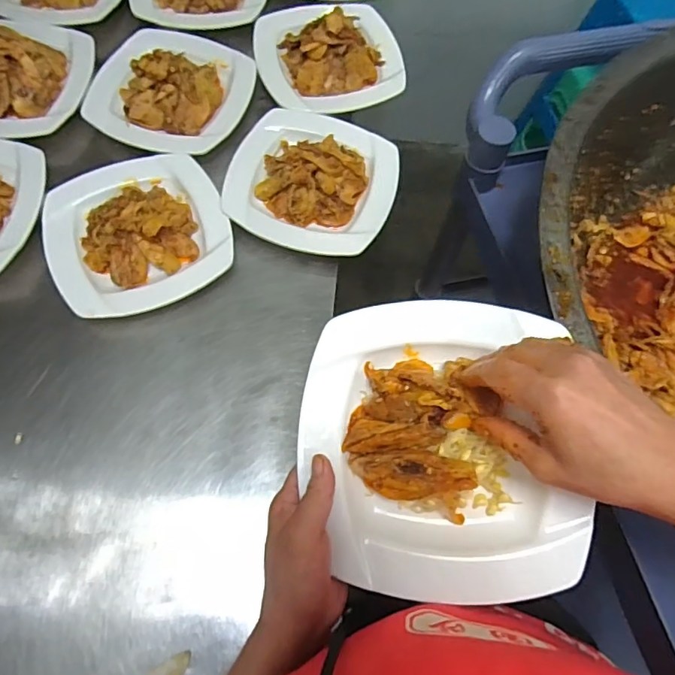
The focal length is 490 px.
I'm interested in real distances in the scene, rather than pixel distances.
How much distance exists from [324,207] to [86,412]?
35.2 centimetres

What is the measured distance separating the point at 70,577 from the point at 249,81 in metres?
0.610

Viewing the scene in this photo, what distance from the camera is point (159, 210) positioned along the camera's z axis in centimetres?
55.6

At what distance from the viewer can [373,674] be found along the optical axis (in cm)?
23.8

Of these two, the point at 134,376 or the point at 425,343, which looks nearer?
the point at 425,343

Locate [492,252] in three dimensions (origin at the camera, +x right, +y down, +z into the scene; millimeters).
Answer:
(184, -101, 584)

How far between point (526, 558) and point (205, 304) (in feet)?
1.364

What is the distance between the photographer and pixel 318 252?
58.2cm

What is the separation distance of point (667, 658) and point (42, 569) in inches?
22.14

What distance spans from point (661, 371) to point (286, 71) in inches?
23.31

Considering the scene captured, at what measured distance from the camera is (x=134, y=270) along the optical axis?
21.72 inches

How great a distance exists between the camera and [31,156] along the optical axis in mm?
581

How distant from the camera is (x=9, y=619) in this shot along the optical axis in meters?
0.440

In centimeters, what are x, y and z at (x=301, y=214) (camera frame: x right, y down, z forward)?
(-4.4, -14.8, 59.5)

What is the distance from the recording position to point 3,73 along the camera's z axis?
592 millimetres

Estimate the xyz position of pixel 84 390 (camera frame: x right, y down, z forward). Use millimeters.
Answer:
(-275, 58, 537)

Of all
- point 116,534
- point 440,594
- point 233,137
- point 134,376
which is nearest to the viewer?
point 440,594

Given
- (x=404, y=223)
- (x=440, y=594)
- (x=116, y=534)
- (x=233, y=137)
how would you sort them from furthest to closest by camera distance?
(x=404, y=223) → (x=233, y=137) → (x=116, y=534) → (x=440, y=594)

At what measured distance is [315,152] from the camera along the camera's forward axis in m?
0.573

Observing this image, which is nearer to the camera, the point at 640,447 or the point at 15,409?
the point at 640,447

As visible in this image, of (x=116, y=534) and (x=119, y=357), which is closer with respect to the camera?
(x=116, y=534)

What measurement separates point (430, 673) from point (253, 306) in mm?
419

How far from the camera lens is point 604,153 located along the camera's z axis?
0.541m
